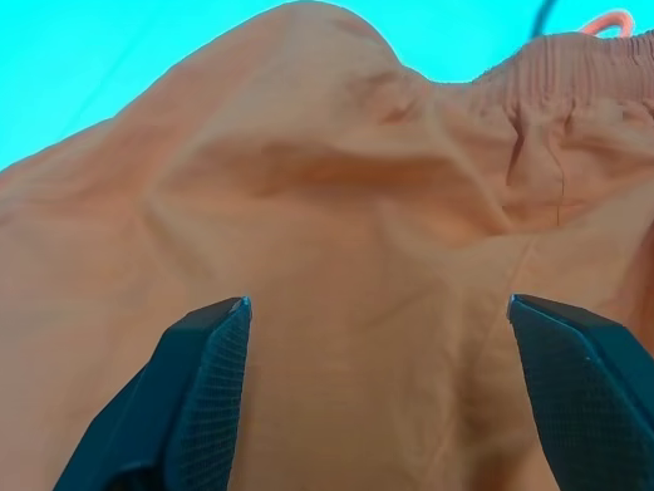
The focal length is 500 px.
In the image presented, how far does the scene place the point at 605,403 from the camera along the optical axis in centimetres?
6.7

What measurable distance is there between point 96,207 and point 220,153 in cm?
4.1

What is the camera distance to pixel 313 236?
13.9 cm

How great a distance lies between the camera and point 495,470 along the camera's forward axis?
4.08 inches

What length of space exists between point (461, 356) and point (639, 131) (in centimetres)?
9.3

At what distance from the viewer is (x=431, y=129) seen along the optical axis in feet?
0.480

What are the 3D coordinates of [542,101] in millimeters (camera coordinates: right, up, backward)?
(68, 46, -155)

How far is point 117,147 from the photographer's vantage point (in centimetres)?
15.2

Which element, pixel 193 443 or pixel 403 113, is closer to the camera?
pixel 193 443

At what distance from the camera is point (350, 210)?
14.3 centimetres

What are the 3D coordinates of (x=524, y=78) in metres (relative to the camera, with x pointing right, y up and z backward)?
(0.064, 0.054, -0.161)

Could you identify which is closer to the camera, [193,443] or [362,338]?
[193,443]

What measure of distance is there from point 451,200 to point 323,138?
0.040m

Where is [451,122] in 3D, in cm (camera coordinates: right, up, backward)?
(3.8, 3.7, -15.0)

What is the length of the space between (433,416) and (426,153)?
7.2 cm

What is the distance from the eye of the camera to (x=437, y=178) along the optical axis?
0.463 feet

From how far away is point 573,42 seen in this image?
0.167m

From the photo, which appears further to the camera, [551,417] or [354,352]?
[354,352]

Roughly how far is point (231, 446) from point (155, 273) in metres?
0.063

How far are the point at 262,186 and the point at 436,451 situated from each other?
0.084 m

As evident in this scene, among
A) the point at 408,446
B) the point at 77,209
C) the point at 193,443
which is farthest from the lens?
the point at 77,209

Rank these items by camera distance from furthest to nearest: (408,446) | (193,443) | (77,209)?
(77,209) → (408,446) → (193,443)

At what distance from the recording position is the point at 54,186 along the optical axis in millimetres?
147
